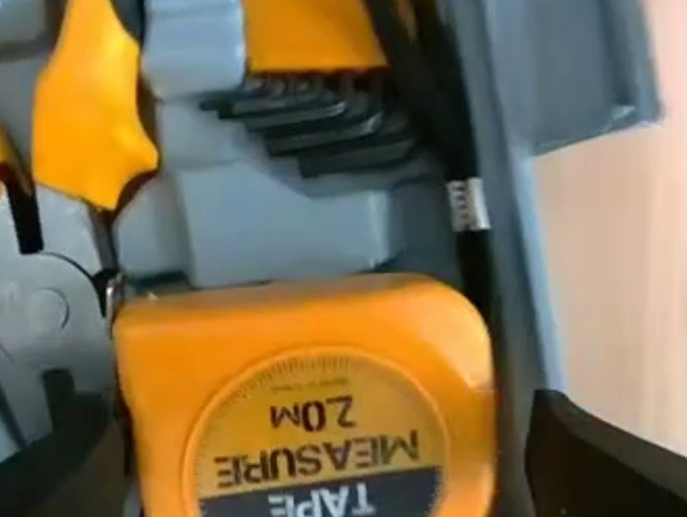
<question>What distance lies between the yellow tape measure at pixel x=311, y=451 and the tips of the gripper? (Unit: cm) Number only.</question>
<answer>1.0</answer>
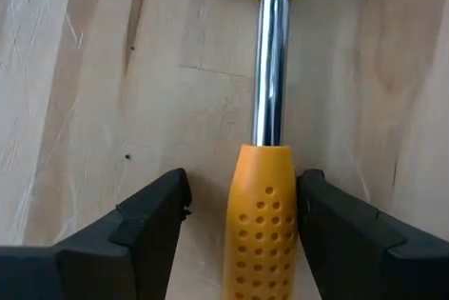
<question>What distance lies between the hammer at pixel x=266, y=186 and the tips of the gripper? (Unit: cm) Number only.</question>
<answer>2.1</answer>
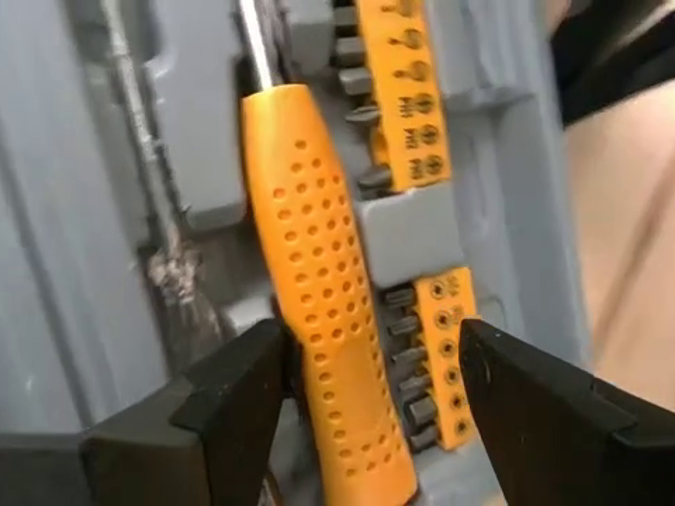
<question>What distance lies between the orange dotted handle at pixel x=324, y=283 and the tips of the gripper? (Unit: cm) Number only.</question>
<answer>2.4</answer>
